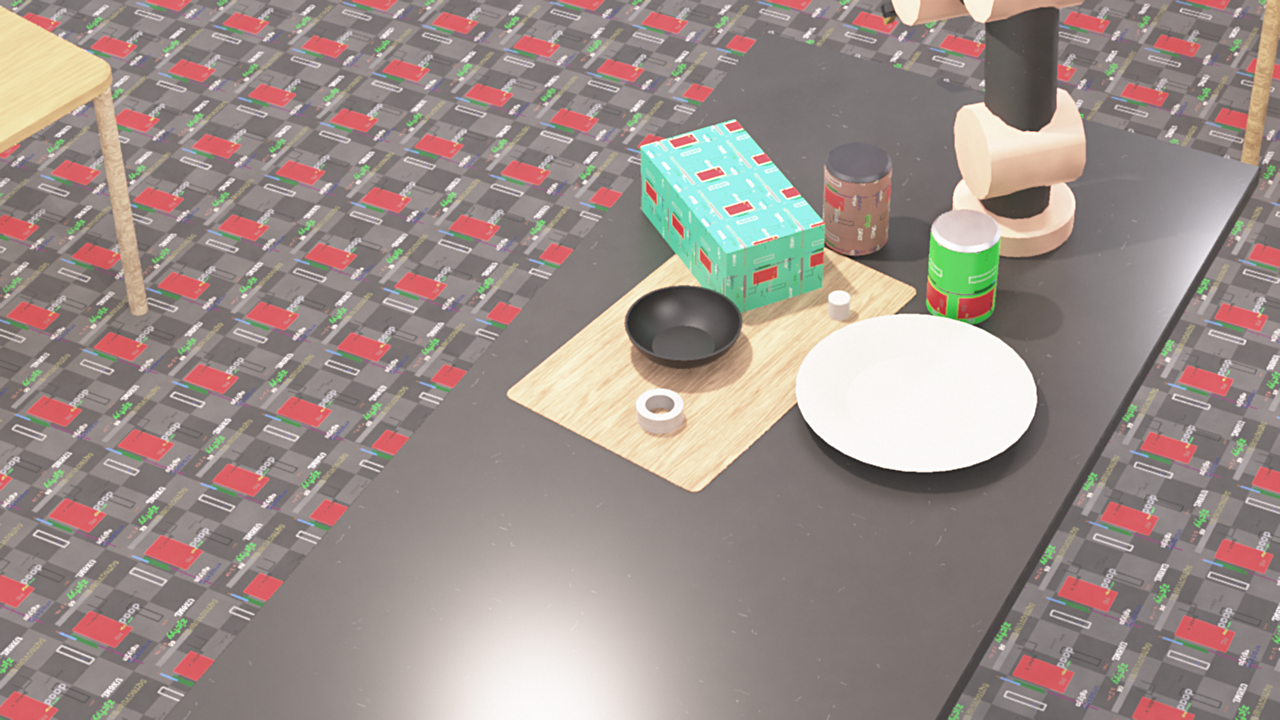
Tell me how far it is between the box @ x=732, y=216 and the spot at pixel x=927, y=402. A rough figure will do. Reply in plain English.
=> Measured point to point, the box @ x=732, y=216 and the spot at pixel x=927, y=402 are 0.3 m apart.
From the spot at pixel x=72, y=374, how far is the cylinder @ x=839, y=305? A rough figure will do. Reply in plain English.
=> From the spot at pixel x=72, y=374 to the cylinder @ x=839, y=305 it is 1.7 m.
i need the depth for the can @ x=963, y=266
A rough figure will do. Reply in plain English.
=> Measured from the camera, the can @ x=963, y=266 is 2.9 m away.
